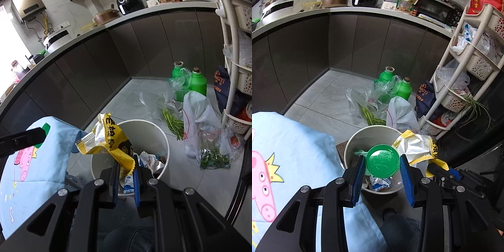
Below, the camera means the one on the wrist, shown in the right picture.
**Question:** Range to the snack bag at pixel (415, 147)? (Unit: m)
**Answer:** about 0.183 m

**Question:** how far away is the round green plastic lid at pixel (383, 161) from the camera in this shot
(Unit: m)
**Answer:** about 0.120 m

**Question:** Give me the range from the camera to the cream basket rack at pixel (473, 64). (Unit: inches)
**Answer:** about 14.6 in

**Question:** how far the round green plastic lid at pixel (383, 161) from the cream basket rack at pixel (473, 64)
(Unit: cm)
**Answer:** about 61.1 cm

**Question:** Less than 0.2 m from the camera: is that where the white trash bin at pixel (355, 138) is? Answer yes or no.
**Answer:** no

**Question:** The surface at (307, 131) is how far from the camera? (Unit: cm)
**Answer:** about 20.8 cm

